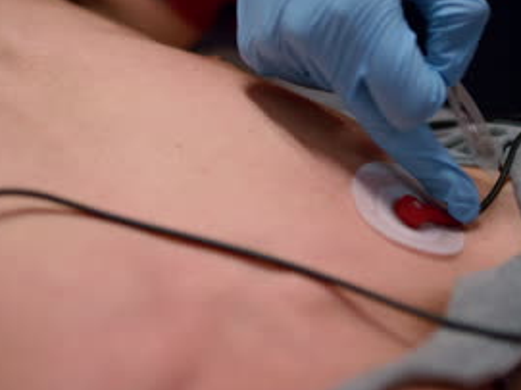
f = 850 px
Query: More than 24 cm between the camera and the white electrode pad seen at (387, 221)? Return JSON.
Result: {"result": true}
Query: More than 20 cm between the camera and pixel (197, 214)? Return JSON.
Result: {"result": true}
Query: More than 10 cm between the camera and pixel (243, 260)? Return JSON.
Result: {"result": true}
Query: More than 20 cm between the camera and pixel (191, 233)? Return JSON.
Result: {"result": true}
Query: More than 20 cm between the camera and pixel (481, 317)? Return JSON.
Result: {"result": true}
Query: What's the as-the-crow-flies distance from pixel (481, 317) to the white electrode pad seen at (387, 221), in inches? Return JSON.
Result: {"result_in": 2.1}
